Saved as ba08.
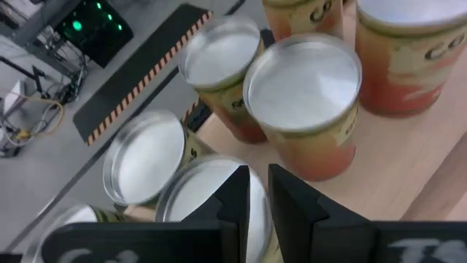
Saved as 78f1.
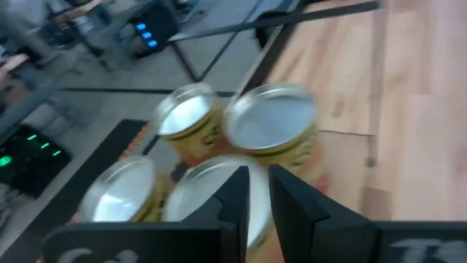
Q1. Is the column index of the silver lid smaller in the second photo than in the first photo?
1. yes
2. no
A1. 2. no

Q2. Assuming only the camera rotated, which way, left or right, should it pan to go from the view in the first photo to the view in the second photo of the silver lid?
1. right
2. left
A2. 2. left

